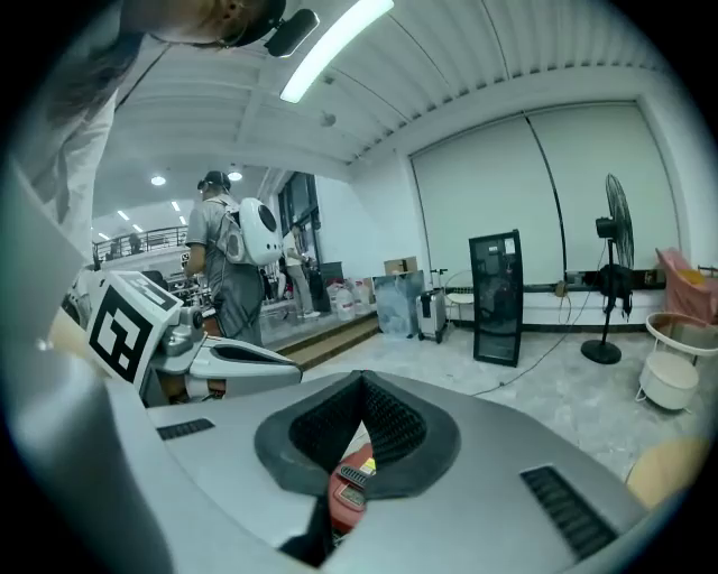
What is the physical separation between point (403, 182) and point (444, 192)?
63.3 centimetres

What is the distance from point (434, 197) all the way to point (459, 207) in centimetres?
40.5

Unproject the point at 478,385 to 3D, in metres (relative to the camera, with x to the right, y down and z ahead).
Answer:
(0.864, 0.720, 1.018)

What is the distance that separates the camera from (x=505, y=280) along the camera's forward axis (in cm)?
105.7

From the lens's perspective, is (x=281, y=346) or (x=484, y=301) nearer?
(x=484, y=301)

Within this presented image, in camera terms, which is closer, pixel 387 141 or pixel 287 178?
pixel 387 141

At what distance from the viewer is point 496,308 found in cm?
114.4

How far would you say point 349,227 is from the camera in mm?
3269

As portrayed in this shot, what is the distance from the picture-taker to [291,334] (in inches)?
86.64

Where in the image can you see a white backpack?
[259,233]

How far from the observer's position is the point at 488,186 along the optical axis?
1.652m

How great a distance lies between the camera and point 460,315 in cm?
205.6

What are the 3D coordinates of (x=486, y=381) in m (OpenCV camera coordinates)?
(0.942, 0.708, 1.024)

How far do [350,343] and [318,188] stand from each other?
373.0 cm

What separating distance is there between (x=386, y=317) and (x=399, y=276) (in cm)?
63.0

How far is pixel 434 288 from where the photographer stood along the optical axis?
2.387 meters

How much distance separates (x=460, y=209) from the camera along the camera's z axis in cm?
198.9

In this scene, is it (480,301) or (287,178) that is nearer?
(480,301)
